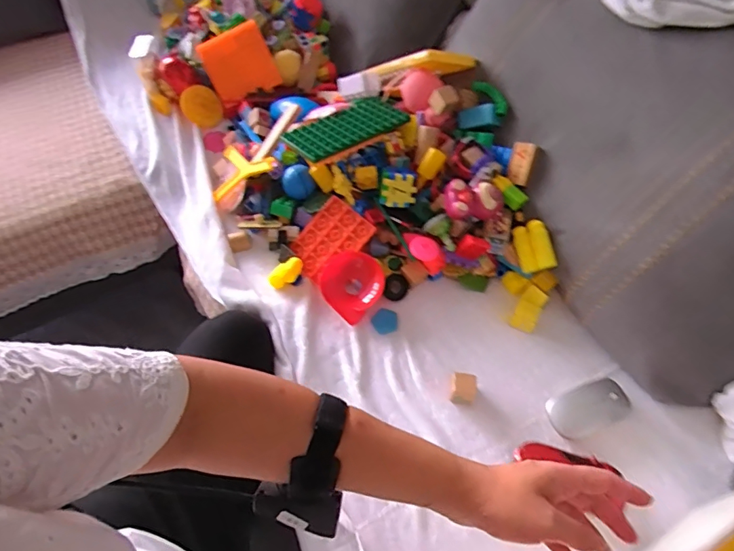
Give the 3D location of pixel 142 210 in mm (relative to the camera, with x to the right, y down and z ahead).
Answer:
(-409, -118, 844)

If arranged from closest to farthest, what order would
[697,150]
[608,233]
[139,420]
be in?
[139,420], [697,150], [608,233]

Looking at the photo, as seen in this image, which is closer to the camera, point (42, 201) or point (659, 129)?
point (659, 129)

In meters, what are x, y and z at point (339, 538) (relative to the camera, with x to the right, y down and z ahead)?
(-0.032, 0.306, 0.541)

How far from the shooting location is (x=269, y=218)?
29.99 inches

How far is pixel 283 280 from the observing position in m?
0.690

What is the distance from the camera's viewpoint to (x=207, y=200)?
797 mm

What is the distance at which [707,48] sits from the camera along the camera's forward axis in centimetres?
56.3

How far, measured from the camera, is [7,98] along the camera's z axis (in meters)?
0.995

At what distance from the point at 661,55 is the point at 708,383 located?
41.5 cm

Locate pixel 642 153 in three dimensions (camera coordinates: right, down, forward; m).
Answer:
(0.345, -0.154, 0.583)

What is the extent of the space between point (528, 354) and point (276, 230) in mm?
424

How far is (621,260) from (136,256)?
804 millimetres

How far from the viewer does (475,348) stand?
66.2cm

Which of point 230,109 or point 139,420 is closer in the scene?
point 139,420

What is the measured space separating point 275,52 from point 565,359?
78.7 centimetres

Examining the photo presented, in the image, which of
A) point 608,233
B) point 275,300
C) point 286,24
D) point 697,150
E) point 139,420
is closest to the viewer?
point 139,420

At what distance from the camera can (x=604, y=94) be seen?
2.025 feet

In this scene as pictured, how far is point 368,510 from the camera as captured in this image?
541mm

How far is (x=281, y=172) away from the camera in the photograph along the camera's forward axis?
2.495 ft

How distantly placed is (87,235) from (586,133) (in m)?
0.820

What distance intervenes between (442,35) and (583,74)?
35.5cm
